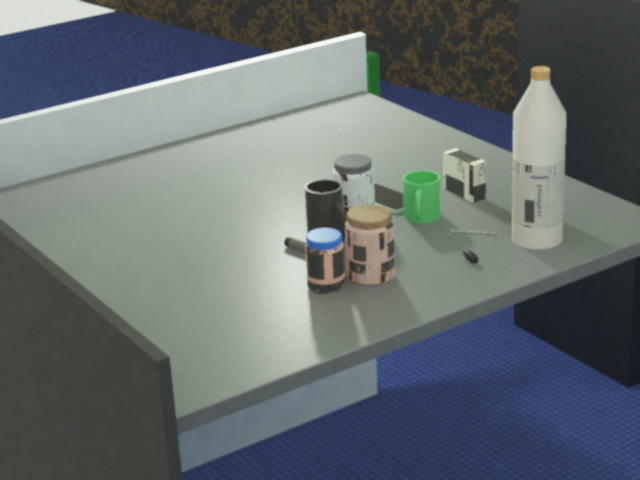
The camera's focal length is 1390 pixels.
Depth reading at the box at pixel (464, 175)? I need it in feet. Answer in JSON.
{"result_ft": 8.5}
So how far away from us is the mug at pixel (421, 196) in this picture? I need it in feet. Answer in JSON.
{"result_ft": 8.2}
please estimate depth for point (372, 253)
I need it in feet. Answer in JSON.
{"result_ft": 7.5}
How far is the jar at pixel (325, 261) from me, looking through this camera? I need it in feet. Answer in JSON.
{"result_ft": 7.4}
what is distance of point (111, 294) to the camera
I need it in feet. Answer in JSON.
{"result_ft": 7.6}
Next, the distance between the jar at pixel (325, 261) and the mug at pixel (421, 196). I need it in feet. Answer in JSON.
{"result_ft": 1.0}
Tell me how far into the scene point (431, 397) sits, measured from the camera. I need it in feet. Answer in JSON.
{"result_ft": 11.6}
